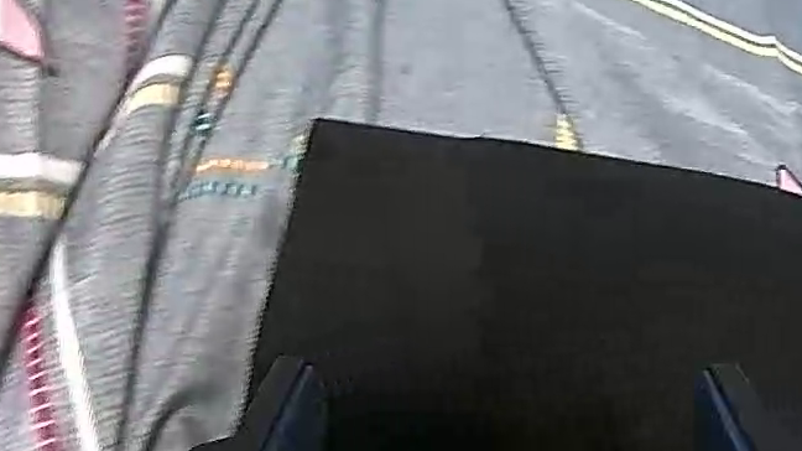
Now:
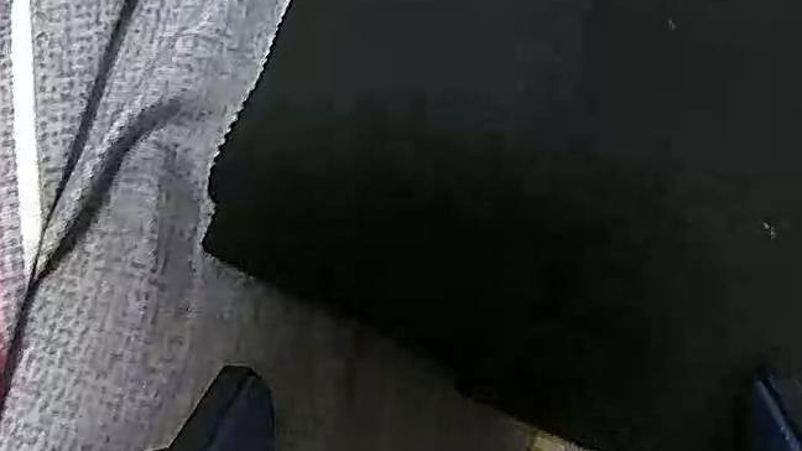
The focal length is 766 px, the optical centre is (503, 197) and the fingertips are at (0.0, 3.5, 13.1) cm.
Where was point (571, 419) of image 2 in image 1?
out of view
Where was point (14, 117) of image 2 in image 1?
[74, 410]
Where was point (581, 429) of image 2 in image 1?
out of view
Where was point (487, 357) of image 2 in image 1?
out of view
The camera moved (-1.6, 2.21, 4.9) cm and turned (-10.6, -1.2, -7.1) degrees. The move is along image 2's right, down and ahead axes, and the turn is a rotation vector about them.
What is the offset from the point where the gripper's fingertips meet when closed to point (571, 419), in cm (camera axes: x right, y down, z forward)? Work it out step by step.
In image 1: out of view, so can't triangulate
Depth ≈ 12.2 cm
Right of the camera ≈ 1.1 cm
Down from the camera ≈ 3.7 cm
Offset = (right, down, depth) − fingertips = (1.1, 3.7, 12.2) − (0.0, 3.5, 13.1) = (1.1, 0.2, -0.9) cm
Between the fingers? yes
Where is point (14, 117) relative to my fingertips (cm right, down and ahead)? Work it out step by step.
In image 1: (74, 410)
Lens distortion: too large to triangulate
Depth ≈ 11.2 cm
Right of the camera ≈ -8.4 cm
Down from the camera ≈ -1.4 cm
Offset = (right, down, depth) − fingertips = (-8.4, -1.4, 11.2) − (0.0, 3.5, 13.1) = (-8.4, -4.9, -1.9) cm
Between the fingers? no
